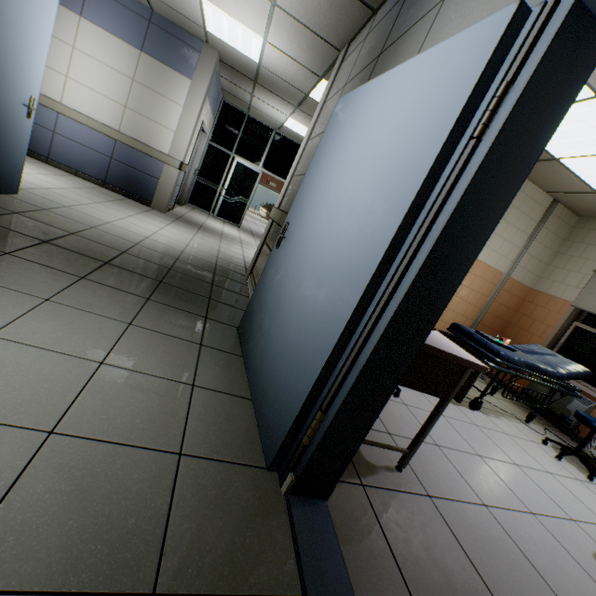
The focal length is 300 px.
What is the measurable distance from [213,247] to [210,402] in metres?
4.29

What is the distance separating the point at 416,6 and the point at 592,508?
429cm

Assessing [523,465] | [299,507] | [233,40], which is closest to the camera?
[299,507]

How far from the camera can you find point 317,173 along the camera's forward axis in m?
2.11

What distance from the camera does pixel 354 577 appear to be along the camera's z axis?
1.17m

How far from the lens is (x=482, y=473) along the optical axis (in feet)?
7.70

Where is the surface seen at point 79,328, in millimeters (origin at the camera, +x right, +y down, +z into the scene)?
(-1324, 183, 1807)

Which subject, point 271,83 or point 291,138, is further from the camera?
point 291,138

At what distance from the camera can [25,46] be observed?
276 centimetres

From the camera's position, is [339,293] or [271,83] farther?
[271,83]

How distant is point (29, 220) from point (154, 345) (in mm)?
2246

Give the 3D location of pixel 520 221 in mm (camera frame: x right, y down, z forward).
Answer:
(3834, -1326, 5145)

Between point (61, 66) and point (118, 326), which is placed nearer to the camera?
point (118, 326)

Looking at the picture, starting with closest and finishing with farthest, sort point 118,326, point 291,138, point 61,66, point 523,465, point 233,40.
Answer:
point 118,326 < point 523,465 < point 233,40 < point 61,66 < point 291,138

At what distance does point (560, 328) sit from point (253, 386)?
564 centimetres

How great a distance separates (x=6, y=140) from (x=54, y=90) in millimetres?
3654

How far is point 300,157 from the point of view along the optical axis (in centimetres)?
401

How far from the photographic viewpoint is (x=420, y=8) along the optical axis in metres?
1.98

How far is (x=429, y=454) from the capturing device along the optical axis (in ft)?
7.38

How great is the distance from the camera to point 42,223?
3029mm

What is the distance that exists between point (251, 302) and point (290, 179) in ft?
7.49

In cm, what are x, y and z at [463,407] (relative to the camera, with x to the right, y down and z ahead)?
(197, 131, 356)

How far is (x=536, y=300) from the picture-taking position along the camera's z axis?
552cm
